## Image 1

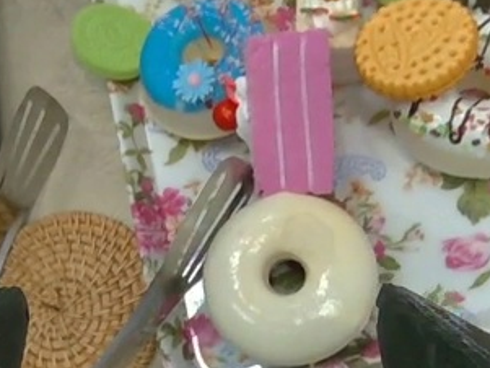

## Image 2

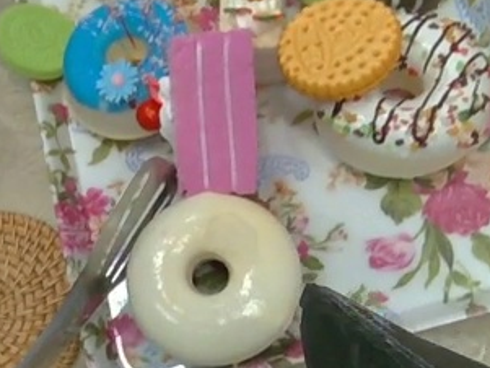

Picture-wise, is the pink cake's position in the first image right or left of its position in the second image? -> right
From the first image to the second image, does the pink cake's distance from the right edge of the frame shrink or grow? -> grow
